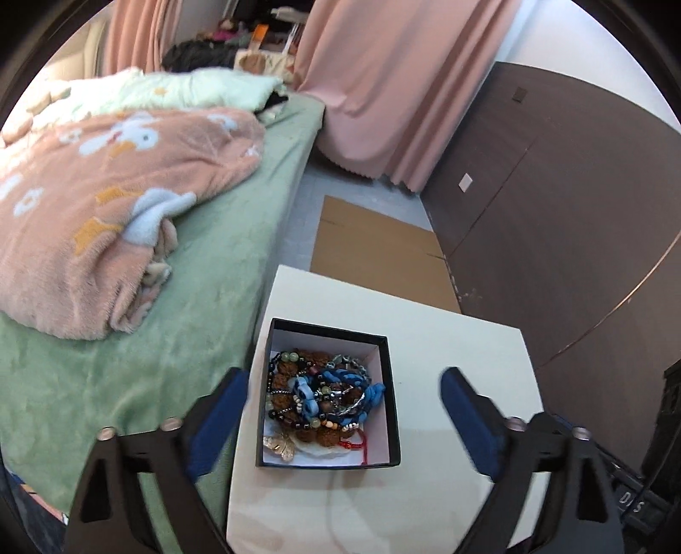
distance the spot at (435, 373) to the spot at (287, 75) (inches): 62.0
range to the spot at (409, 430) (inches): 9.4
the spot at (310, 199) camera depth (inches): 47.6
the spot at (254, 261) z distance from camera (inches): 12.2
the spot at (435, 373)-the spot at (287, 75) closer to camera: spot at (435, 373)
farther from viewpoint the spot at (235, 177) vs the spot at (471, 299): spot at (471, 299)
